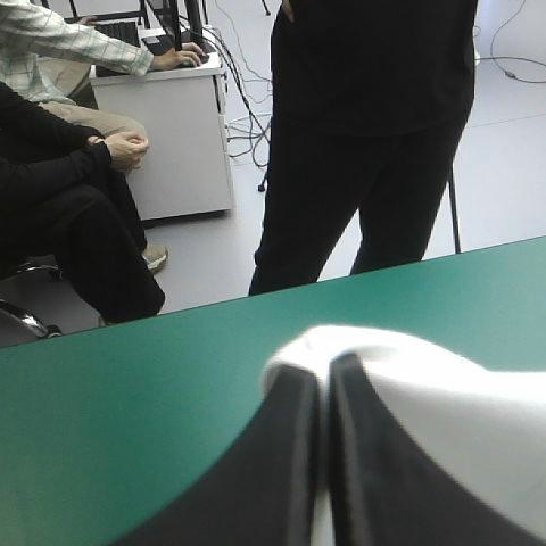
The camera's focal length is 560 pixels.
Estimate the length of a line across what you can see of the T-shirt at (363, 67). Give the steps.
True size: about 33.5 cm
Edges: (272, 67), (473, 67)
Apparent size = 473 - 272 = 201 px
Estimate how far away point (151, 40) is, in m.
2.045
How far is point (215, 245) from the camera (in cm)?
219.4
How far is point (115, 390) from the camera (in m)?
0.625
